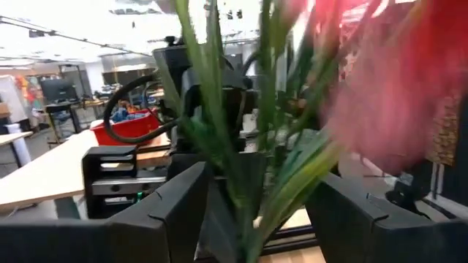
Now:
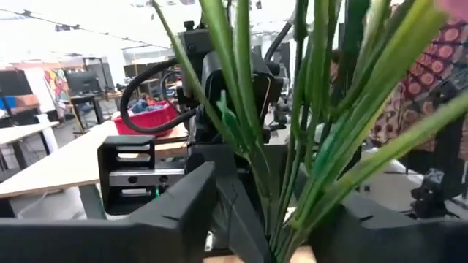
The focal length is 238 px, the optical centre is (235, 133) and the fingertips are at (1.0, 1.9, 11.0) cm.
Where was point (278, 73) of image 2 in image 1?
[251, 86]
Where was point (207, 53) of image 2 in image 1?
[186, 69]
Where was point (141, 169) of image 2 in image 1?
[124, 178]
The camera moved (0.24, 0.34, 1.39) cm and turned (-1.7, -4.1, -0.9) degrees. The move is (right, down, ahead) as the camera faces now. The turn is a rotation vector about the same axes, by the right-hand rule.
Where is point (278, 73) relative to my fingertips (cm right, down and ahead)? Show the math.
Match in image 1: (251, 86)
Lens distortion: small
Corrected for the turn = (251, 86) rotated by (1.7, 4.1, 0.9) degrees = (269, 79)
Parallax in x = 269 - 278 = -9 px, too small to triangulate
Estimated depth ≈ 18.0 cm
Right of the camera = (x - centre x) · depth / focal length = (278 - 235) · 18.0 / 238 = 3.3 cm
Down from the camera = (y - centre y) · depth / focal length = (73 - 133) · 18.0 / 238 = -4.5 cm
From the fingertips = (right, down, depth) - fingertips = (3.3, -4.5, 18.0) - (1.0, 1.9, 11.0) = (2.3, -6.4, 7.0) cm
Would closing now pinch that exact spot? no
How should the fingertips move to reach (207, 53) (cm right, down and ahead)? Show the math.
Match in image 1: (186, 69)
Lens distortion: small
Corrected for the turn = (186, 69) rotated by (1.7, 4.1, 0.9) degrees = (204, 62)
Parallax in y = 62 - 53 = 9 px, too small to triangulate
Estimated depth ≈ 20.9 cm
Right of the camera = (x - centre x) · depth / focal length = (207 - 235) · 20.9 / 238 = -2.5 cm
Down from the camera = (y - centre y) · depth / focal length = (53 - 133) · 20.9 / 238 = -7.0 cm
From the fingertips = (right, down, depth) - fingertips = (-2.5, -7.0, 20.9) - (1.0, 1.9, 11.0) = (-3.5, -8.9, 9.9) cm
Would closing now pinch that exact spot? no
